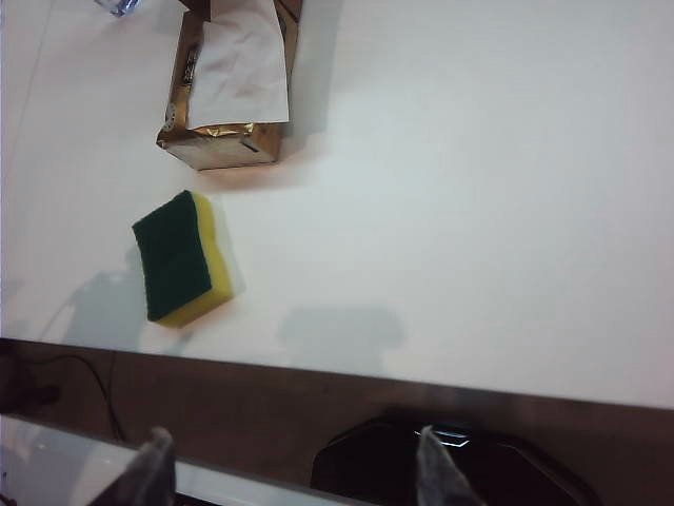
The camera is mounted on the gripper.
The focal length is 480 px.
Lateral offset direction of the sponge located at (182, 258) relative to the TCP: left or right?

The answer is left.

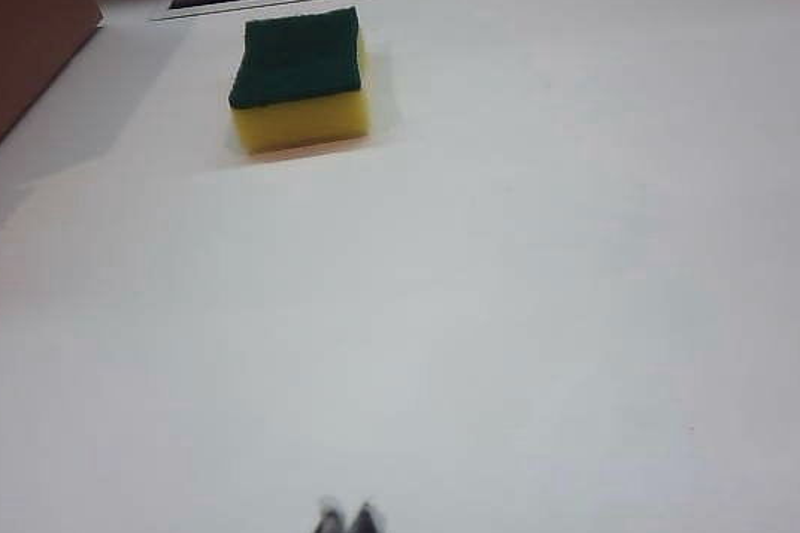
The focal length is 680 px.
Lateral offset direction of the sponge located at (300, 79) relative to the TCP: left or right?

The answer is left.

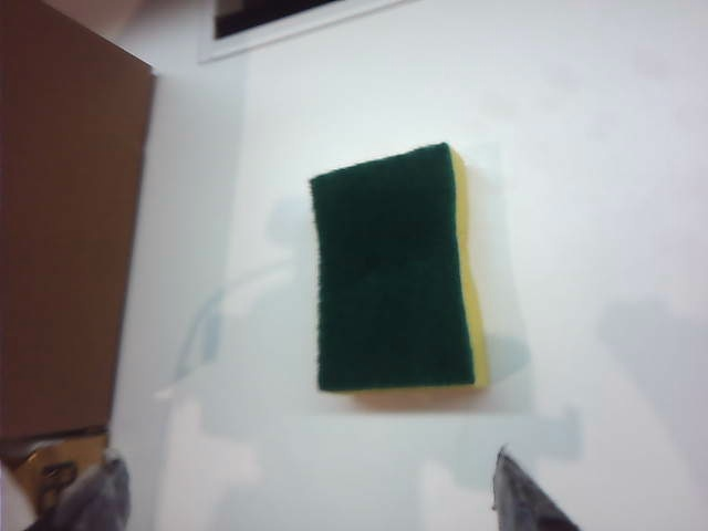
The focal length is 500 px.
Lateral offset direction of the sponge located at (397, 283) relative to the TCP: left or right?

The answer is right.

